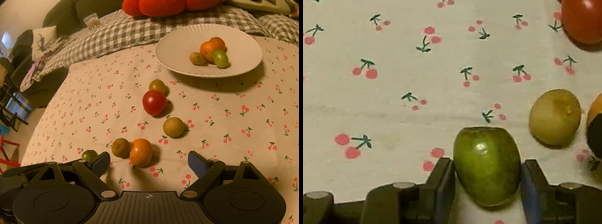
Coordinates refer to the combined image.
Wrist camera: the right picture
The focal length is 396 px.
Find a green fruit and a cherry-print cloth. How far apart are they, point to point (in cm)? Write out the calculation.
Green fruit: pixel (487, 166), depth ≈ 14.5 cm
Cherry-print cloth: pixel (308, 17), depth ≈ 21.7 cm
Gap in the image plane ≈ 12.7 cm
Depth gap = 21.7 - 14.5 = 7.2 cm
Total distance = sqrt(gap in the image plane^2 + depth gap^2) = sqrt(12.7^2 + 7.2^2) = 14.6 cm
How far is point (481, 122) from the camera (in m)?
0.197
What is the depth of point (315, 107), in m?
0.184
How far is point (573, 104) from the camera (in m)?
0.188
